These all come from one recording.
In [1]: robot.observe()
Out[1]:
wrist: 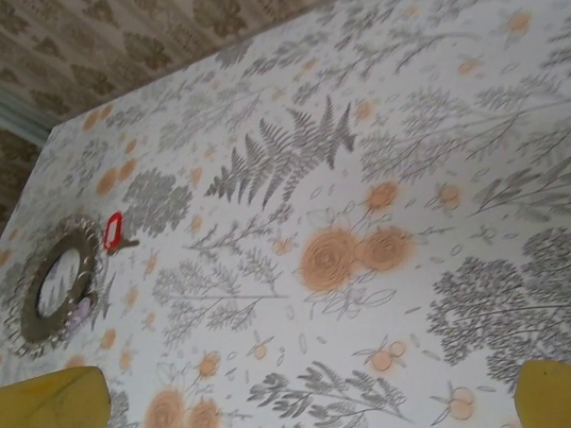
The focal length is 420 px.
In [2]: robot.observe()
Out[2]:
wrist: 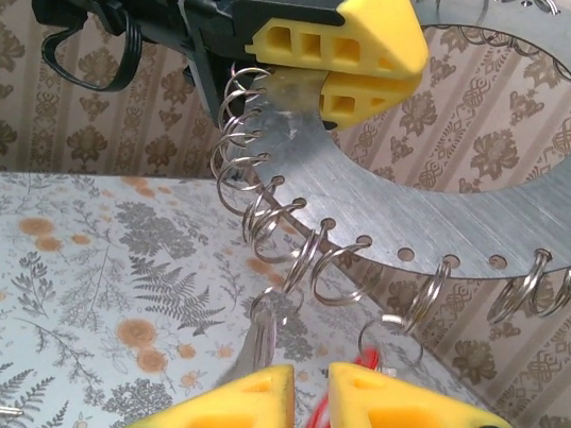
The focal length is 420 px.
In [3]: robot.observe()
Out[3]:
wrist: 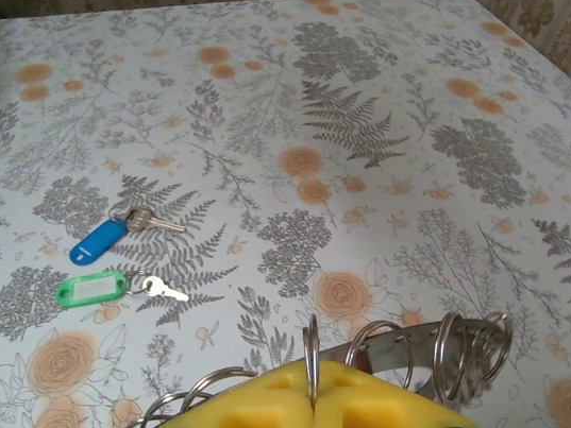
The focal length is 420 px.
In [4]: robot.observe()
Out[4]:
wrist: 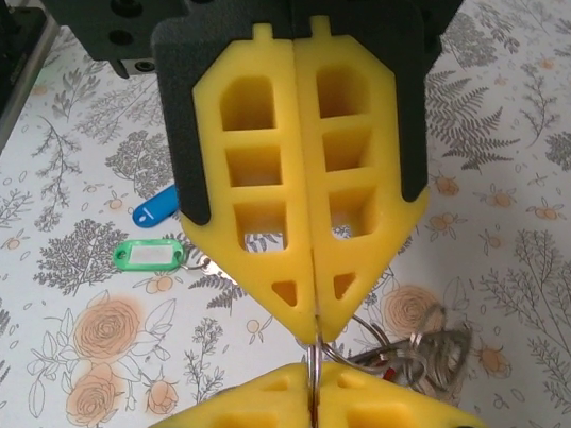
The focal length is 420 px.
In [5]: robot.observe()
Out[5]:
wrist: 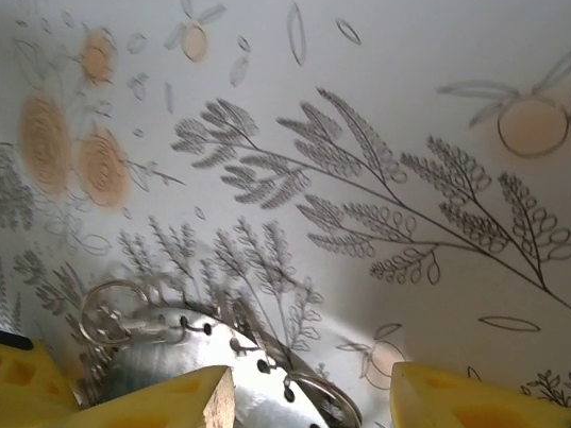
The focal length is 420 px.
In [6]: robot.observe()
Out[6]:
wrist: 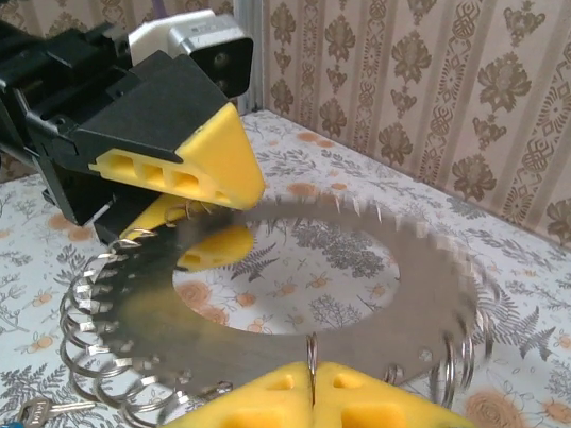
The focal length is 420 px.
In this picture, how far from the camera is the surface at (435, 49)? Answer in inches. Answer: That's 22.4 inches.
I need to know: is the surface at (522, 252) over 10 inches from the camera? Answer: yes
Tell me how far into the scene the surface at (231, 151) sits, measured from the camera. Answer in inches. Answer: It's 6.4 inches away.
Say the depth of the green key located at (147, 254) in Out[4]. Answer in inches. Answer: I'd estimate 11.5 inches.
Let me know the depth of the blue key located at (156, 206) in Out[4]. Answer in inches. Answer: Close to 12.2 inches.
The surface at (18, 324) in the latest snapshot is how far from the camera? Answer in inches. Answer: It's about 15.3 inches away.
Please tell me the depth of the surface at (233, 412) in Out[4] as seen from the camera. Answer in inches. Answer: That's 2.8 inches.
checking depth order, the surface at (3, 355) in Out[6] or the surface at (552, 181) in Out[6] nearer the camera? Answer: The surface at (3, 355) in Out[6] is in front.
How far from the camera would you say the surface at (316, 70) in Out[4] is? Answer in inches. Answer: Estimated at 3.1 inches.
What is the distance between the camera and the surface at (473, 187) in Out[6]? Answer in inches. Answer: The depth is 23.4 inches.
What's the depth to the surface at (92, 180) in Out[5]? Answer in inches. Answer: The depth is 6.3 inches.
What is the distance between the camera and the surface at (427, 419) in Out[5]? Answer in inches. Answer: Looks like 2.6 inches.
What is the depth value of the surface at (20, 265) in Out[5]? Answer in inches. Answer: It's 8.3 inches away.
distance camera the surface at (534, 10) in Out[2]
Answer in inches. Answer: About 6.3 inches.
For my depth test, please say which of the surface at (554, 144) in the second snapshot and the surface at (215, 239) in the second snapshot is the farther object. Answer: The surface at (215, 239) in the second snapshot, it's more distant.
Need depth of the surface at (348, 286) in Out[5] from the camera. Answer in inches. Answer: Its depth is about 4.0 inches.
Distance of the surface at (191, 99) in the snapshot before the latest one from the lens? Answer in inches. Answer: Depth: 4.8 inches.
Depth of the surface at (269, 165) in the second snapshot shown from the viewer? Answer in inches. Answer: I'd say 5.2 inches.
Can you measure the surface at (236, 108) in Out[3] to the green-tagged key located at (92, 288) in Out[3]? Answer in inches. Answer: It's about 9.4 inches.
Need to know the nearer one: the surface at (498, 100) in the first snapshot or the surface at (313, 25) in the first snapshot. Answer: I'd say the surface at (498, 100) in the first snapshot.
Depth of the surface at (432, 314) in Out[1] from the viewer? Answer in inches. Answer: Depth: 8.8 inches.
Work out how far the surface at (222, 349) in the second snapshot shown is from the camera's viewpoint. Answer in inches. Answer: 18.7 inches or so.
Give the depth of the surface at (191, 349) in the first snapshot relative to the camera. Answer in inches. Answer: It's roughly 12.7 inches from the lens.
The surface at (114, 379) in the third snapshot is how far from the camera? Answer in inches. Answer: 10.5 inches or so.
